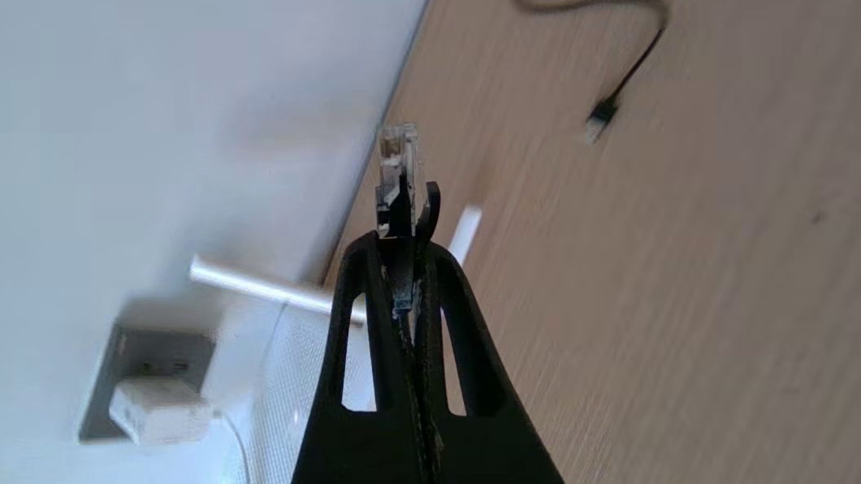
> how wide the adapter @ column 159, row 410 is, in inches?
1.9in, roughly.
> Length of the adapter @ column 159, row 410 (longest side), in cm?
My estimate is 7.2cm.
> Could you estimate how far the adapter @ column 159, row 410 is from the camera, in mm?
About 369mm from the camera.
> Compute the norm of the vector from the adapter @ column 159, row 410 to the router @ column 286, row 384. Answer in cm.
Best guess: 12.5cm.
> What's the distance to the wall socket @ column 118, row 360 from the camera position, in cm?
I'd estimate 38.4cm.
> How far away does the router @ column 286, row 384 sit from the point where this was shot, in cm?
It's roughly 46.8cm from the lens.
